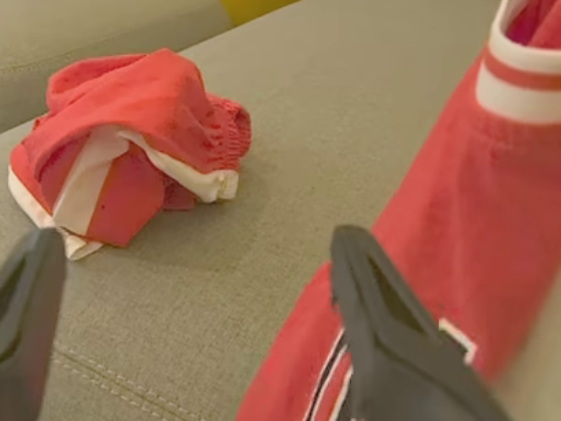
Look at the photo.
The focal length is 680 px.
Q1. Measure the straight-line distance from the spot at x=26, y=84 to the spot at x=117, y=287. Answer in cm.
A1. 43.5 centimetres

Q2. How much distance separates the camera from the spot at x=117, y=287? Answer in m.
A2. 0.400 metres

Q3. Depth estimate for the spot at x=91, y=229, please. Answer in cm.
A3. 41.0 centimetres

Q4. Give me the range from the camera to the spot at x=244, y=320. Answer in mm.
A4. 388 millimetres

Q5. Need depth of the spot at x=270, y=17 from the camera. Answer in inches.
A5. 34.6 inches

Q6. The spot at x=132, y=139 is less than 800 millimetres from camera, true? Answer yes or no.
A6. yes

